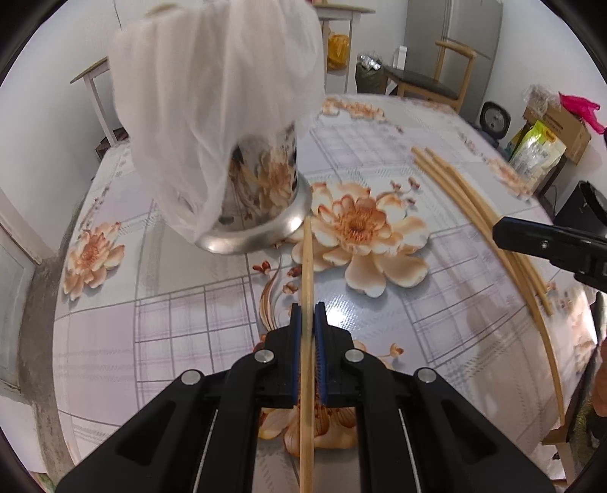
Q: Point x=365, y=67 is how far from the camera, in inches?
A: 52.5 inches
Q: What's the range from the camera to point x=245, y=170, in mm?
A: 128 millimeters
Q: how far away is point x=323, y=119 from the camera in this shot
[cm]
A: 29.3 centimeters
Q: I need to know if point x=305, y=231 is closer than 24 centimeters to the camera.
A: Yes
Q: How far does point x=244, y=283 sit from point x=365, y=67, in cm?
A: 196.6 centimeters
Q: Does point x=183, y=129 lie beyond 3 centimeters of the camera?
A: Yes
